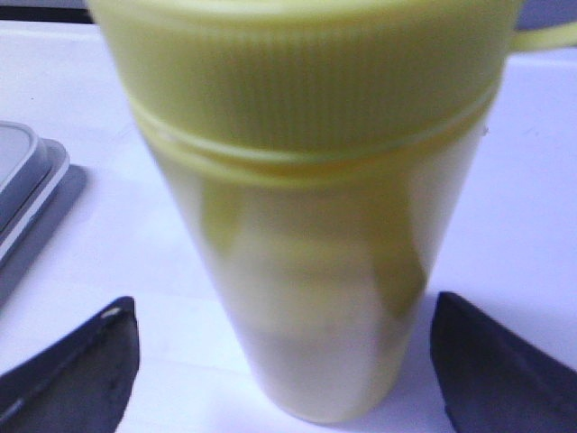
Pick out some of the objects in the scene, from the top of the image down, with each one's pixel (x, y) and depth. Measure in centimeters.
yellow lidded plastic bottle: [315, 156]; 7.4 cm
gray plastic case: [32, 167]; 23.3 cm

